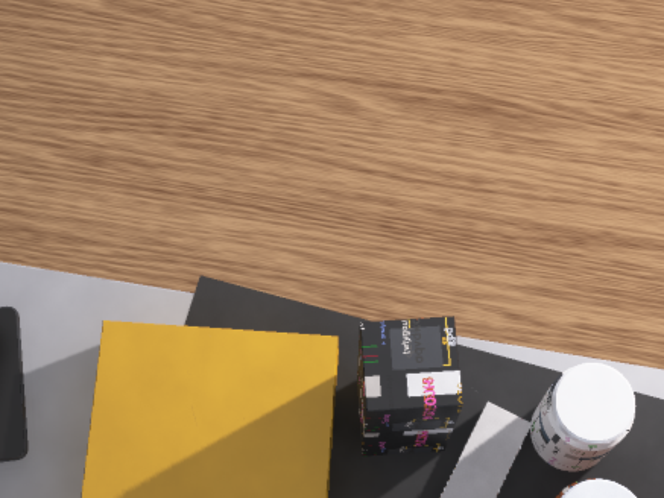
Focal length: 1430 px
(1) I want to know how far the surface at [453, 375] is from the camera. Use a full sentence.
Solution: The distance between the camera and the surface at [453, 375] comes out to 1.11 m.
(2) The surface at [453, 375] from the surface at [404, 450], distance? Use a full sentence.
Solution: The surface at [453, 375] and the surface at [404, 450] sit about 0.19 m from each other.
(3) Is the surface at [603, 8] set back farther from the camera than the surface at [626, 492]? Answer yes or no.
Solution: yes
